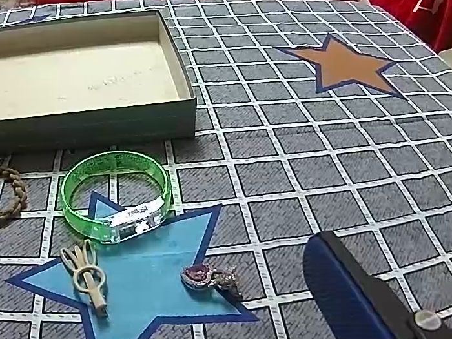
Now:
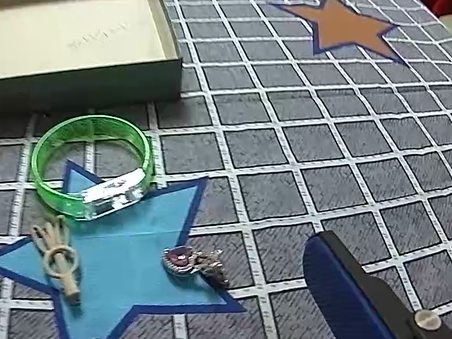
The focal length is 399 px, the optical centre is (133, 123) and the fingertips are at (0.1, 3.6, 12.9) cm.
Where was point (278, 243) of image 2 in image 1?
[287, 260]
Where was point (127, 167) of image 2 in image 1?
[148, 197]
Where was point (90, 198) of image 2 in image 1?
[115, 223]
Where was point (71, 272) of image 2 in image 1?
[98, 288]
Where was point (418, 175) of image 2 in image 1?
[416, 196]
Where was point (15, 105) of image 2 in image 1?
[42, 142]
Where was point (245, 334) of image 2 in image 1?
out of view
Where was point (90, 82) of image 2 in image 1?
[110, 122]
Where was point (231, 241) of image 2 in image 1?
[244, 260]
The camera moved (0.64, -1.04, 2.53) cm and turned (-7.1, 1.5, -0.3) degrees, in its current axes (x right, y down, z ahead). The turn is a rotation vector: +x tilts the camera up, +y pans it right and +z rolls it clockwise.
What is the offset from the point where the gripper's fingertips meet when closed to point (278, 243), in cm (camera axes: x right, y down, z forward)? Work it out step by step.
In image 1: (287, 260)
Lens distortion: too large to triangulate
Depth by eye ~ 19.8 cm
Right of the camera ~ 7.8 cm
Down from the camera ~ 6.4 cm
From the fingertips = (right, down, depth) - fingertips = (7.8, 6.4, 19.8) - (0.1, 3.6, 12.9) = (7.7, 2.8, 6.9) cm
Would closing now pinch that exact spot? no
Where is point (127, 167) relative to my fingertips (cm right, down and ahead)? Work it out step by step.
In image 1: (148, 197)
Lens distortion: small
Corrected for the turn = (148, 197) rotated by (7.1, -1.5, 0.3) degrees = (137, 147)
Parallax in y = 147 - 167 = -20 px
Pixels from centre = 147 - 123 = 24 px
Depth = (focal length * move down - pixels from centre * move ahead) / parallax = (399 * (-1.04) - 24 * 2.53) / (-20) = (-414.96 - 60.72) / (-20) = -475.68 / (-20) = 23.8 cm
Right of the camera = (x - centre x) * depth / focal length = (127 - 133) * 23.8 / 399 = -0.4 cm
Down from the camera = (y - centre y) * depth / focal length = (167 - 123) * 23.8 / 399 = 2.6 cm
From the fingertips = (right, down, depth) - fingertips = (-0.4, 2.6, 23.8) - (0.1, 3.6, 12.9) = (-0.5, -1.0, 10.9) cm
Would closing now pinch that exact spot? no
